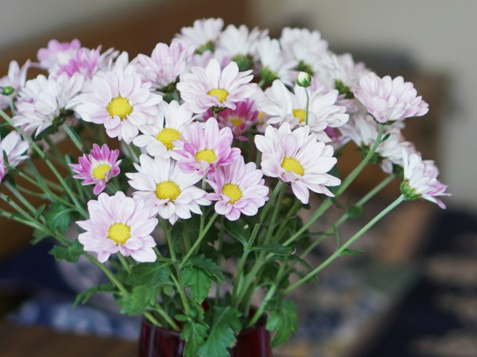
Question: I'm about to grab the pink daisy at (118, 103). How wide is it? Round it.
Answer: Approx. 5 cm.

Question: Measure the pink daisy at (118, 103) to the green stem at (345, 245), straight line. Round it.
Answer: Approx. 18 cm.

Question: Quick one: depth of the cluster of white flowers at (186, 127)? Round it.
Answer: Approx. 78 cm.

Question: How much distance separates the camera from the pink daisy at (118, 103)? Round it.
Answer: Approx. 80 cm.

